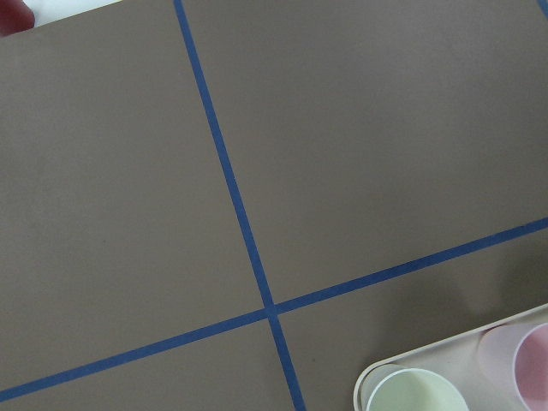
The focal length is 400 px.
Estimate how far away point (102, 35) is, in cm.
43.5
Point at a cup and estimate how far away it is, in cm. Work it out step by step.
Location: (392, 387)
Endpoints: (360, 387), (455, 387)
Span in the image = 455 − 360 = 95 px
Physical span ≈ 8.4 cm
Depth = focal length × physical span ÷ span in the image = 400 × 8.4 ÷ 95 = 35.4 cm
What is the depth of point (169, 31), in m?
0.433
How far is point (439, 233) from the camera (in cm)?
38.1
